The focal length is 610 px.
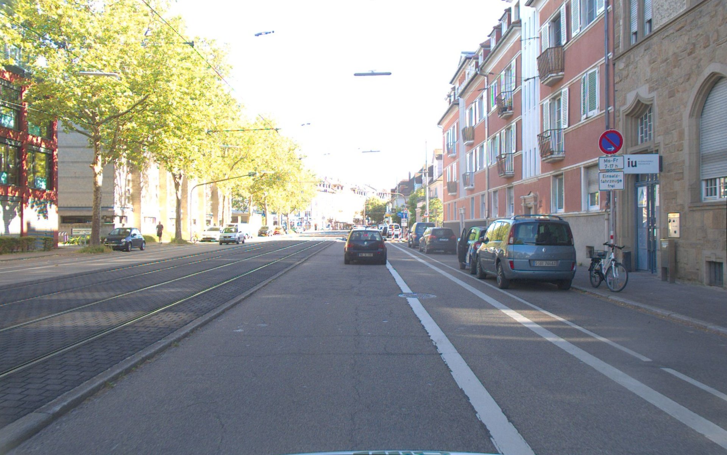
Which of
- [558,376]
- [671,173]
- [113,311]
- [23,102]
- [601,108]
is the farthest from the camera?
[23,102]

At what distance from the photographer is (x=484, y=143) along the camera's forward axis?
4010cm

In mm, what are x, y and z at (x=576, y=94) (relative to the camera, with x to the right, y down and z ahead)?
(7808, -4644, 23010)

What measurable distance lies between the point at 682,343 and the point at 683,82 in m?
9.30

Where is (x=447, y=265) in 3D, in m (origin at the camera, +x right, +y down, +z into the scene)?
(3.15, 1.60, 24.71)

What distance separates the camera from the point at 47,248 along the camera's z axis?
3685 centimetres

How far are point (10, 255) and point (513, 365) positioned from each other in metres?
32.3

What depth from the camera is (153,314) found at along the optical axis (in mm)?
9483

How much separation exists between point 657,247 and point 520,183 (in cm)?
1356

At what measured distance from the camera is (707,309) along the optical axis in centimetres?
1108

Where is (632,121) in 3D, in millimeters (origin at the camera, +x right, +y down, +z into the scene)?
(8042, -2973, 18728)

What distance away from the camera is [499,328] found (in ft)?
31.0

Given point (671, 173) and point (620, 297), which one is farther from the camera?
point (671, 173)

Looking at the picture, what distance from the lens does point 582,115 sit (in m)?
22.3

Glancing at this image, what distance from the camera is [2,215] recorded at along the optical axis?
35.0m

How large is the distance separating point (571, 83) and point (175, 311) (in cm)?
1852

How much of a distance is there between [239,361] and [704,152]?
13.0 m

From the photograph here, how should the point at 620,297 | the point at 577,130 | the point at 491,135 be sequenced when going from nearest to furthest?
the point at 620,297 → the point at 577,130 → the point at 491,135

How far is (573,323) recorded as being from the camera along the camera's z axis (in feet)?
32.9

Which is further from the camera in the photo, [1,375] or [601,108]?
[601,108]

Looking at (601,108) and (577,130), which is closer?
(601,108)

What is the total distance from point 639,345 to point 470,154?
37544mm

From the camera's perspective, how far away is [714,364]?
7080 millimetres
